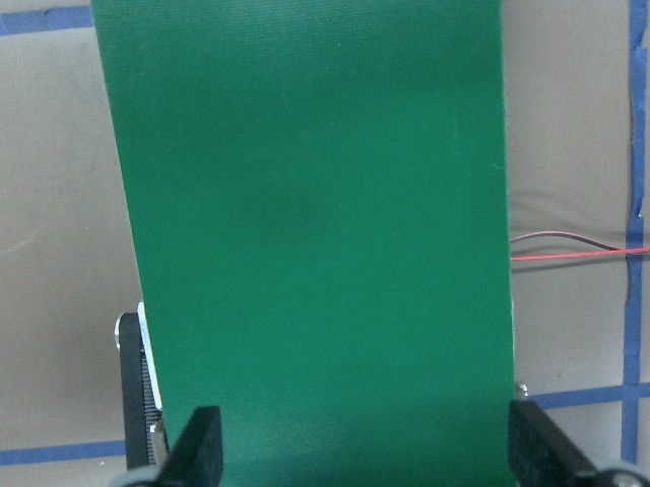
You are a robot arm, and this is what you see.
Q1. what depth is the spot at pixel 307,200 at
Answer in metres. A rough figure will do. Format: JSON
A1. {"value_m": 0.18}

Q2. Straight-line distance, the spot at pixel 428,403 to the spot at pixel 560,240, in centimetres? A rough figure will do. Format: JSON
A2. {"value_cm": 13}

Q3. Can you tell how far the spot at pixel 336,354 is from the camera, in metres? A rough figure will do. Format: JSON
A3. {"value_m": 0.20}

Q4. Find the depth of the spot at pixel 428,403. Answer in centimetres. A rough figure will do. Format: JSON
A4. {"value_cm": 20}

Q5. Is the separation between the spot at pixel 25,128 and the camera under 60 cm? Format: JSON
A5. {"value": true}

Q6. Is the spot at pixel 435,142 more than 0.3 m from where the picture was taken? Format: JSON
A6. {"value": false}

